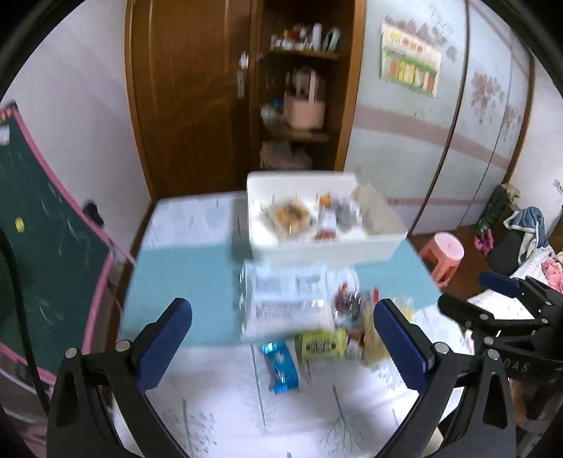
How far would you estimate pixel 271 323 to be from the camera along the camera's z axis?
30.4 centimetres

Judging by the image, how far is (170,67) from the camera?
945 millimetres

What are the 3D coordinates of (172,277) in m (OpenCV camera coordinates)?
(-0.215, 0.077, 0.391)

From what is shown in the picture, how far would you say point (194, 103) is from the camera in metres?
1.175

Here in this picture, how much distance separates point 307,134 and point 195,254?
819 mm

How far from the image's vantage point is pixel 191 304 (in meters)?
0.354

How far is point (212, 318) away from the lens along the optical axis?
1.109 ft

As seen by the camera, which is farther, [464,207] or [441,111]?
[464,207]

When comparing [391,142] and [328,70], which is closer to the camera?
[328,70]

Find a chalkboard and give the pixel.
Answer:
(46,254)

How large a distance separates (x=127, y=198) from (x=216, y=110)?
0.853 m

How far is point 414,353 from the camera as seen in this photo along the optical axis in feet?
0.207

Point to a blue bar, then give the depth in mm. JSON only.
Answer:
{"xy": [281, 364], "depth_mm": 268}

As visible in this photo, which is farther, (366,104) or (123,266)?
(123,266)

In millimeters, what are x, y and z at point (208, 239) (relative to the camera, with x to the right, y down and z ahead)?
(-162, 1, 474)

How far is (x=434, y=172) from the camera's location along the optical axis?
111.5 centimetres

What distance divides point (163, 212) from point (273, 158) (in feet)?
2.882

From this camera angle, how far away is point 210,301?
0.361 m

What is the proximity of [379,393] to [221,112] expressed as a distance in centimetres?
160.1

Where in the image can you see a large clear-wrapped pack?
(287, 302)
